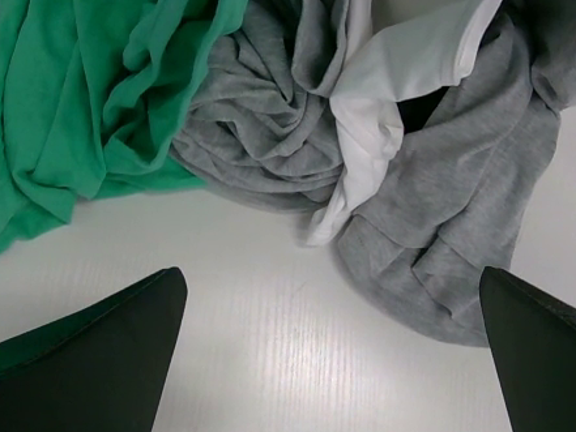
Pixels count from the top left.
How far from the camera would you say pixel <106, 37> is, in inches? Use a full sentence. The range from the camera to pixel <106, 37> is 12.8 inches.
Say which is nearer to the lens: pixel <560, 419> or the grey hem at pixel <464, 213>. Use a full sentence. Comparing pixel <560, 419> with the grey hem at pixel <464, 213>, the nearer to the camera is pixel <560, 419>.
Tell me how far into the scene pixel <308, 22> sits, measured from the camera. (in inches) Use a full sentence. The camera sees pixel <308, 22> at a depth of 11.1 inches.
distance pixel <106, 37> and pixel <540, 317>
(in inches) Use a full sentence. The Euclidean distance from pixel <106, 37> to pixel <540, 317> measures 12.0 inches.
how far pixel <267, 418> from the grey hem at pixel <464, 213>
(in inches) Use a full sentence. The distance from pixel <267, 418> to the grey hem at pixel <464, 213> is 8.1 inches.
What's the z-distance of pixel <267, 418> from the camera, in inches? Use a full sentence. In camera coordinates, pixel <267, 418> has a depth of 14.0 inches.
